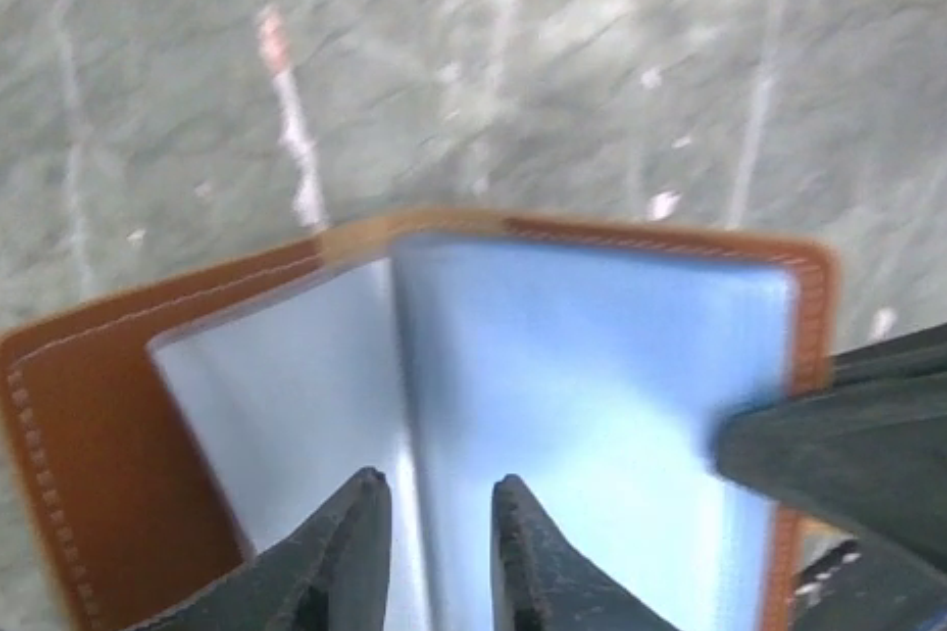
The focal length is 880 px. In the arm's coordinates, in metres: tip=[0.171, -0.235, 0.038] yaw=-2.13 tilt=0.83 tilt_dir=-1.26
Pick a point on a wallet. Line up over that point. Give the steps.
Wallet: pixel (450, 346)
Going straight down, the gripper lands at: (361, 436)
Error right in the picture ~ 0.014 m
Error up in the picture ~ 0.017 m
Picture right, in the arm's axes = (cos(yaw), sin(yaw)) = (cos(-2.13), sin(-2.13)) = (-0.531, -0.848)
Picture up, in the arm's axes = (-sin(yaw), cos(yaw)) = (0.848, -0.531)
Move = error right * picture right + error up * picture up = 0.014 * (-0.531, -0.848) + 0.017 * (0.848, -0.531) = (0.007, -0.021) m
New position = tip + move = (0.171, -0.235) + (0.007, -0.021) = (0.178, -0.256) m
Length of the move = sqrt(0.007**2 + (-0.021)**2) = 0.022 m
Lined up to begin with (within 0.02 m)? 0.022 >= 0.02, so no
